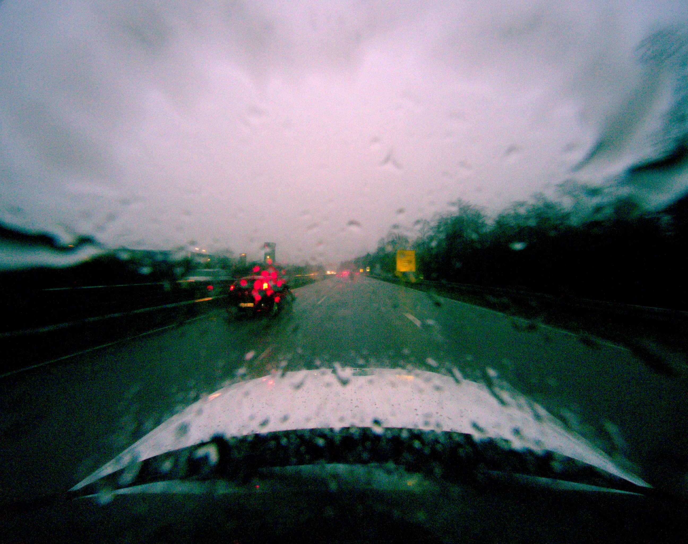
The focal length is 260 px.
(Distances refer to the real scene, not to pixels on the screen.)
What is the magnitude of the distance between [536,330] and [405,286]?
35.8 m

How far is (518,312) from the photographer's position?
10.2m

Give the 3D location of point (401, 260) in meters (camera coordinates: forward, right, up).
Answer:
(42.34, 8.72, 1.60)

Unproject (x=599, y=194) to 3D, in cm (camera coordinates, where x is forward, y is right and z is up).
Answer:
(3494, 3401, 1024)

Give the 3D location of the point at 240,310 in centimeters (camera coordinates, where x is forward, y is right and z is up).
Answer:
(730, -306, -113)

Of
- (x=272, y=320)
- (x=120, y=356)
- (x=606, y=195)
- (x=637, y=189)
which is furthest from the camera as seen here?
(x=606, y=195)

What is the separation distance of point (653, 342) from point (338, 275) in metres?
69.7

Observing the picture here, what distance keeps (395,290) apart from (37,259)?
3820cm

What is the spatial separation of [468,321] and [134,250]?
5648cm

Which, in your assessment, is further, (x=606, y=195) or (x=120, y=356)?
(x=606, y=195)

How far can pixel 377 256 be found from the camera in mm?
42794

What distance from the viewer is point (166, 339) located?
5790mm

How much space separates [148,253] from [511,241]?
68.8 metres

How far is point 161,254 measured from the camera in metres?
52.9

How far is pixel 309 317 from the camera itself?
9.22m

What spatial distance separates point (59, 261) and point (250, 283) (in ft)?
68.7

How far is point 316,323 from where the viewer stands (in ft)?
25.9

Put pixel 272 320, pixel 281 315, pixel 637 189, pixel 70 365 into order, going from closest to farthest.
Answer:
pixel 70 365
pixel 272 320
pixel 281 315
pixel 637 189

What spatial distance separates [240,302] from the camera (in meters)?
7.32

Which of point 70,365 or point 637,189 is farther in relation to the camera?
point 637,189

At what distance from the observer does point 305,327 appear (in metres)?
7.24

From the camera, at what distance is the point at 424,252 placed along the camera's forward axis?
1641 inches

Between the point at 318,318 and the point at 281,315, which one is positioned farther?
the point at 281,315
